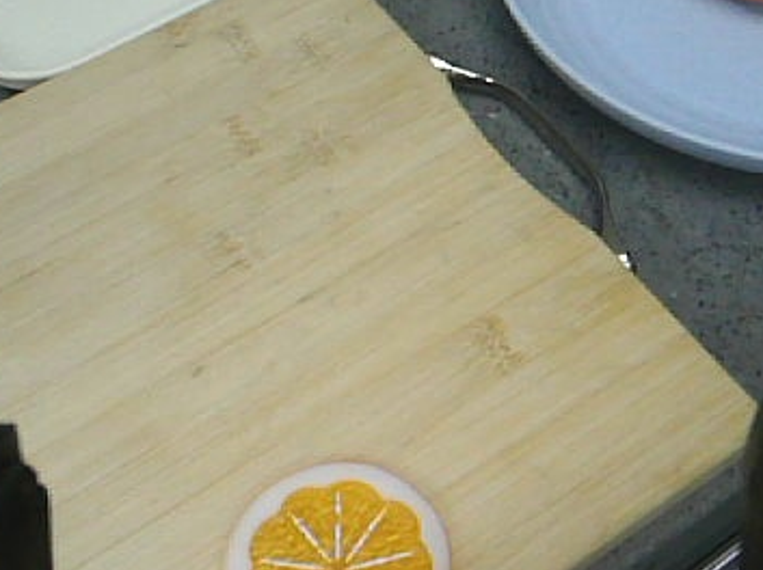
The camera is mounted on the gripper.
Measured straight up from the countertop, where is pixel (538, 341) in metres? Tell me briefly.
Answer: Relative to the countertop, the height of pixel (538, 341) is 0.015 m.
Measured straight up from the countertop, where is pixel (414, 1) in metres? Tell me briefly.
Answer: Pixel (414, 1) is 0.000 m above the countertop.
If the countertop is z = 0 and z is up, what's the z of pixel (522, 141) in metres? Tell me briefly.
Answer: Relative to the countertop, the height of pixel (522, 141) is 0.000 m.
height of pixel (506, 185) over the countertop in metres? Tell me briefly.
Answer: Measured up from the countertop, pixel (506, 185) is at 0.015 m.
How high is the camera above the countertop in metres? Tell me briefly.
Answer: The lens's height over the countertop is 0.286 m.
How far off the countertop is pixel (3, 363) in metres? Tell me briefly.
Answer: Measured up from the countertop, pixel (3, 363) is at 0.015 m.
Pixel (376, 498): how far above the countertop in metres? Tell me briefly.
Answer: Relative to the countertop, the height of pixel (376, 498) is 0.018 m.
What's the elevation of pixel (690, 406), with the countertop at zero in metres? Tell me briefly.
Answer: Measured up from the countertop, pixel (690, 406) is at 0.015 m.
